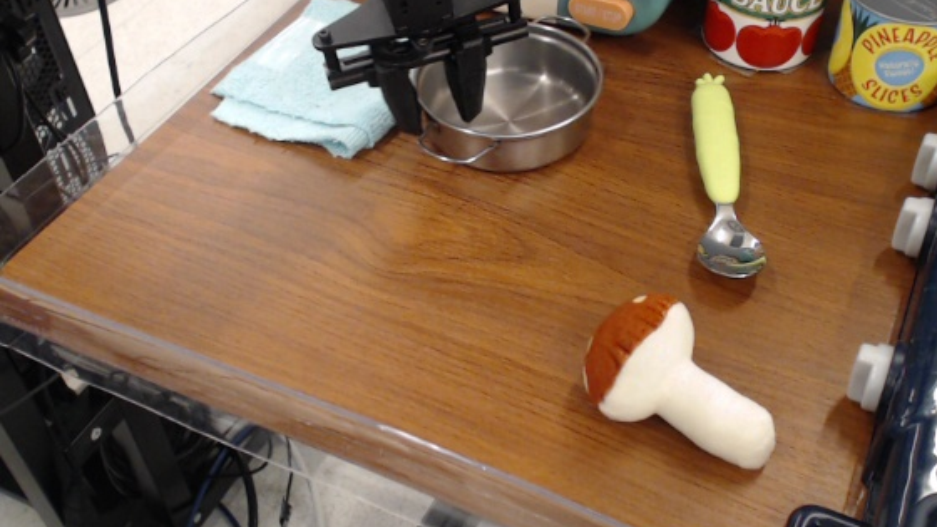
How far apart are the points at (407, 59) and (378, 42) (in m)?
0.022
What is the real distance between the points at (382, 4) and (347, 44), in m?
0.030
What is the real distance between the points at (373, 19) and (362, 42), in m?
0.015
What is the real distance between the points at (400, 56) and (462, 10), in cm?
3.8
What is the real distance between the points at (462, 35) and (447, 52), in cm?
1.1
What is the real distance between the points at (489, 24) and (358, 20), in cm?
6.4
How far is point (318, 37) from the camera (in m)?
0.474
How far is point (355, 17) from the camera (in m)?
0.481
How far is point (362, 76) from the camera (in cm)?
49.1
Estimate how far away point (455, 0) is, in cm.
48.3
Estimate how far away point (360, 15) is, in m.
0.481
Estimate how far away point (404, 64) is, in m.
0.494
